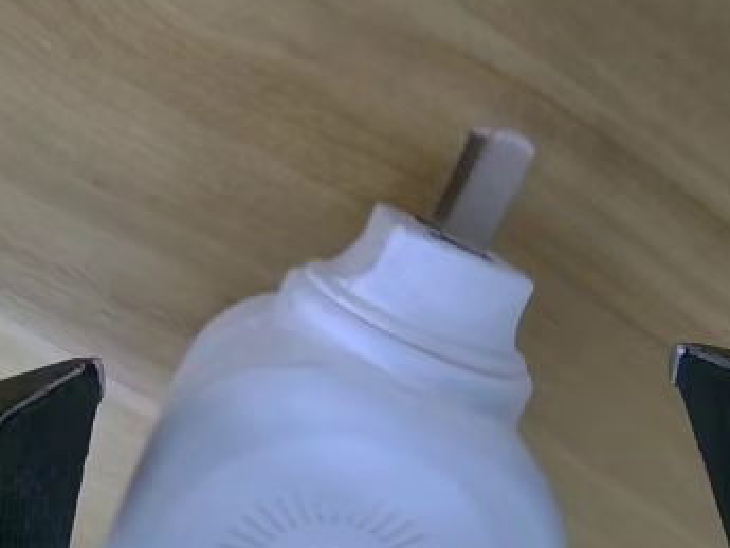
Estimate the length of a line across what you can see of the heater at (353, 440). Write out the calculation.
Physical span ≈ 4.8 cm
Edge pixels: (183, 368), (561, 529)
Span in pixels = √((561 - 183)² + (529 - 368)²) = 411 px
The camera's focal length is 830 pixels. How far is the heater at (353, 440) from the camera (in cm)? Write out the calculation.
Depth = focal length × physical span / span in pixels = 830 × 4.8 / 411 = 9.7 cm
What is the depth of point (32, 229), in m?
0.128
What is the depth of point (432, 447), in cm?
8.9
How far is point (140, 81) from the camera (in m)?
0.124
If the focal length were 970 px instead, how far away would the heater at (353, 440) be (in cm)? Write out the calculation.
Depth = focal length × physical span / span in pixels = 970 × 4.8 / 411 = 11.3 cm
